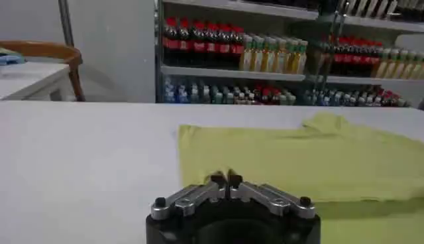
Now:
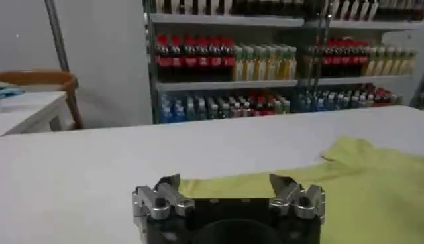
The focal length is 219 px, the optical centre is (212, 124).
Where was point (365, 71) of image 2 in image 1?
[375, 72]
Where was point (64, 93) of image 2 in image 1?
[67, 65]
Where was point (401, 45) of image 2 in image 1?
[415, 49]
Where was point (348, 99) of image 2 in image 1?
[354, 99]
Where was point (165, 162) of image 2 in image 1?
[166, 140]
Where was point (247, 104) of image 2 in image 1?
[252, 95]
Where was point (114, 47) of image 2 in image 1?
[122, 26]
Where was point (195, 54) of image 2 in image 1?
[203, 39]
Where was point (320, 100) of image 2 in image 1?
[326, 98]
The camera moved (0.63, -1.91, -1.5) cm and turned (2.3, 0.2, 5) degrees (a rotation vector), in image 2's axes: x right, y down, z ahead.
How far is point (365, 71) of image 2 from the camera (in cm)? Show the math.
Match in image 1: (375, 72)
Lens distortion: small
Without the rotation = (375, 72) rotated by (-2.3, -0.2, -5) degrees = (368, 68)
Disparity in x = 368 − 365 = 3 px, too small to triangulate
Depth by eye ≈ 153.9 cm
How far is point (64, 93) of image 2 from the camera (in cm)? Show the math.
Match in image 1: (67, 65)
Lens distortion: small
Without the rotation = (67, 65) rotated by (-2.3, -0.2, -5) degrees = (63, 87)
Disparity in y = 87 − 93 = -6 px, too small to triangulate
Depth by eye ≈ 80.2 cm
